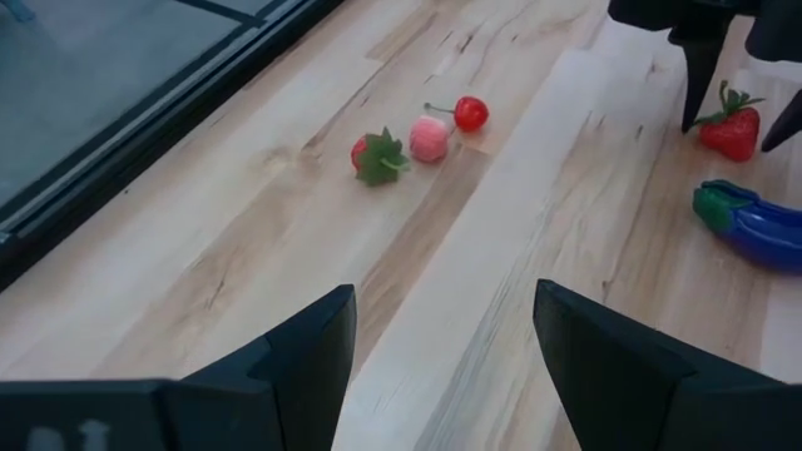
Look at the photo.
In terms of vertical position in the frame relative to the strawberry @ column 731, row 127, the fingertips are further down.
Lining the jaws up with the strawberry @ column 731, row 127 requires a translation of 209 mm right and 28 mm up.
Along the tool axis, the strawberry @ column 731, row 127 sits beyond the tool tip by 182 mm.
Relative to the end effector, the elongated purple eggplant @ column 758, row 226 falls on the right.
